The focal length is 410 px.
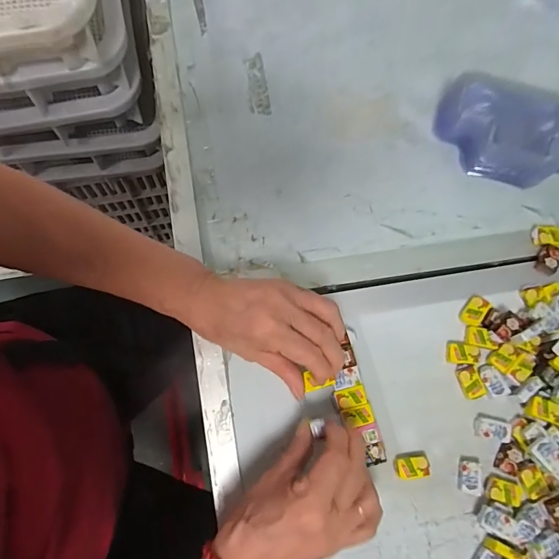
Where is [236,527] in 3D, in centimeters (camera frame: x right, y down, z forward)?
(-2.9, 16.6, 25.8)

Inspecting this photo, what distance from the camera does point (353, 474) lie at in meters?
0.277

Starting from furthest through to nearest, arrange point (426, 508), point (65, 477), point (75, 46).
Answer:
point (75, 46)
point (426, 508)
point (65, 477)

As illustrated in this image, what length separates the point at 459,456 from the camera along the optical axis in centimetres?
34.8

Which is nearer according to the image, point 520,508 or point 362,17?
point 520,508

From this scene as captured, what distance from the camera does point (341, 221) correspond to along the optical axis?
0.407 meters

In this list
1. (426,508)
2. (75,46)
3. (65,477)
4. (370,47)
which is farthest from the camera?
(370,47)

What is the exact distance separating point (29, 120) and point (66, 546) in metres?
0.454

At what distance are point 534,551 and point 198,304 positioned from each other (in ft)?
1.083

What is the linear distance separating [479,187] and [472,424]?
22.7 cm

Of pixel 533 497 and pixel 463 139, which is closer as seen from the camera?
pixel 533 497

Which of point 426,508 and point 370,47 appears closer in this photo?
point 426,508

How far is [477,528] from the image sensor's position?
1.104 feet

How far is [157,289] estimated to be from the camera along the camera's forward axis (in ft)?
1.043

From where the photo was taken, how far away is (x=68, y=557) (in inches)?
11.17

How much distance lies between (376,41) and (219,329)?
1.216 feet

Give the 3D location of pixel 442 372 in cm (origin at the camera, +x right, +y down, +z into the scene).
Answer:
(14.3, 8.4, 36.8)

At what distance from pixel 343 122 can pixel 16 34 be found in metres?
0.300

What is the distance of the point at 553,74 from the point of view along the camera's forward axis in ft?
1.593

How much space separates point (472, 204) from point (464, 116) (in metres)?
0.080

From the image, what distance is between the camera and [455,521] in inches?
13.23

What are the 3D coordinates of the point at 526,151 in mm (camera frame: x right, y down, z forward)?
(219, -111, 399)

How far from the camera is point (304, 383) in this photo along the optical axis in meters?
0.325
